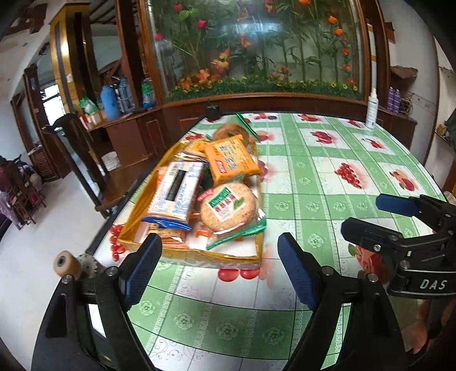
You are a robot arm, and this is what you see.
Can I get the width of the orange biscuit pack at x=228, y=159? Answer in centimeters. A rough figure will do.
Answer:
Best guess: 7 cm.
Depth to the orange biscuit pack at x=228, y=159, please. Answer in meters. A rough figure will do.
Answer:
0.28 m from the camera.
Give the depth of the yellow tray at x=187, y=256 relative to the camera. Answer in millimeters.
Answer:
Depth: 190 mm.
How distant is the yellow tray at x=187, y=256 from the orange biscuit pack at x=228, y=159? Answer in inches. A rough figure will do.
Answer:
Best guess: 6 in.
